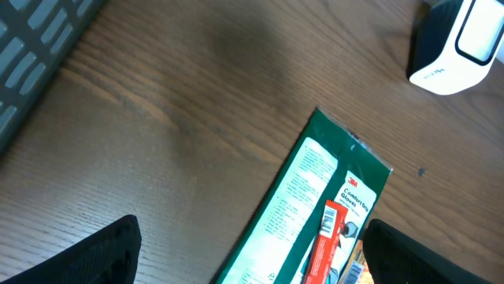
Suppose the planner flips the frame vertically. Which side, left or right, holds the green packet @ (333, 170)?
Answer: right
For the grey basket @ (42, 24) to come late in a sideways sweep across the picture, which side should the sweep start on, right or left?
Answer: right
Which thirds line could the orange-edged packet @ (335, 210) reach without crossing the centre of the frame: right or left?
Answer: right
Assuming grippers parked at each side edge of the image and the closer one picks things up, will the right gripper pick up the orange-edged packet @ (335, 210)?
Answer: yes
